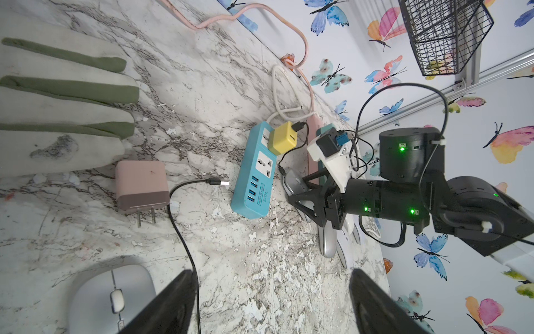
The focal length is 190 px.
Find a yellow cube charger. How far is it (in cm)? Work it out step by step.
Location: (284, 137)
Opposite edges: (267, 147), (296, 132)
Span in the image = √((296 - 267)² + (147 - 132)²) = 33 px
Real span ≈ 5.3 cm
Depth = focal length × real span / span in the image = 190 × 5.3 / 33 = 30.5 cm
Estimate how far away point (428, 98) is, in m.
0.733
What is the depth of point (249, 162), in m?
0.295
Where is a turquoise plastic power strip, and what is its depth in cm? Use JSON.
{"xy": [254, 185], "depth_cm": 28.5}
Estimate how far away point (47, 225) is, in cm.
15.0
